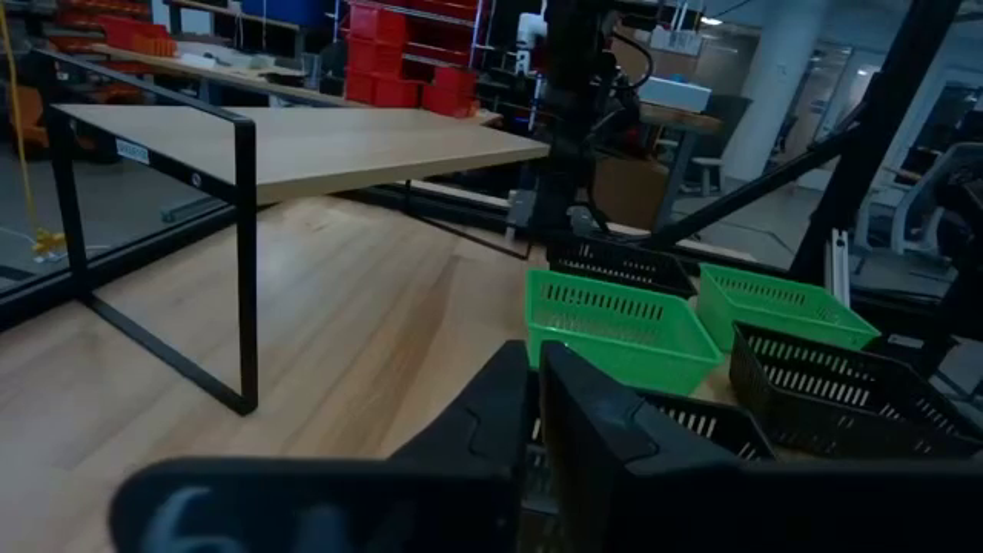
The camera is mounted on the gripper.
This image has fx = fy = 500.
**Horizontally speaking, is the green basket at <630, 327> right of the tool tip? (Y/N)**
Y

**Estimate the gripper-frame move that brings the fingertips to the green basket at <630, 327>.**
right: 117 mm / down: 148 mm / forward: 335 mm

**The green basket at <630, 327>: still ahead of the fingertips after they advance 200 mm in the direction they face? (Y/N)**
Y

